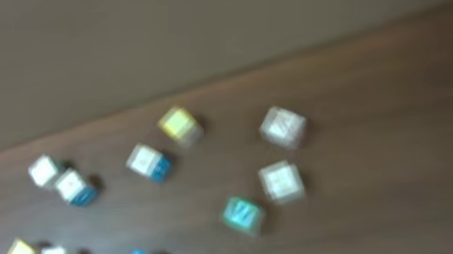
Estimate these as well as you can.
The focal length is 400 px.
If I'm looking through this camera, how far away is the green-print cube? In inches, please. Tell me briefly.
Somewhere near 16.2 in.

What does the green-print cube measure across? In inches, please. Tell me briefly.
Roughly 1.5 in.

